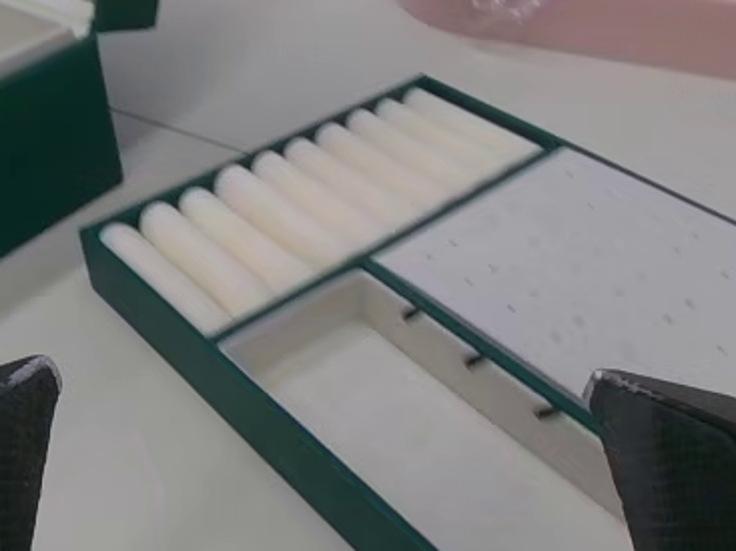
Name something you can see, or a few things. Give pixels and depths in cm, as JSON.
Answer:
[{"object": "tray", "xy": [470, 309], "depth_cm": 21.3}]

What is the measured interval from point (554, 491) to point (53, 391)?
134mm

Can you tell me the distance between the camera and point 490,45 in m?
0.390

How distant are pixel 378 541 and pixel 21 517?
101 mm

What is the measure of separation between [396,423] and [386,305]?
3.4cm

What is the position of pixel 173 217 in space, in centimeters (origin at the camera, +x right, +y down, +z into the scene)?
(-6.0, -1.8, 23.9)

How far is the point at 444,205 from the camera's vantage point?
0.250 m

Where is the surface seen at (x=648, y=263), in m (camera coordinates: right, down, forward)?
(0.077, -0.003, 0.231)

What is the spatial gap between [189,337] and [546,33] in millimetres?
255

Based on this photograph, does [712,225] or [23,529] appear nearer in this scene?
[23,529]

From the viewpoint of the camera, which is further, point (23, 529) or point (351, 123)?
point (351, 123)

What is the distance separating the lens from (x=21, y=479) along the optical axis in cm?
8.2

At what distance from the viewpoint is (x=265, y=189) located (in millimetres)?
252

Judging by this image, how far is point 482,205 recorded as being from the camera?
250 mm

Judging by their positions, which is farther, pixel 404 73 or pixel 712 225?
pixel 404 73

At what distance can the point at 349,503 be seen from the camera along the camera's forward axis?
0.563 feet

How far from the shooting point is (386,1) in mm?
425

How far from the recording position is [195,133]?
31.6 cm
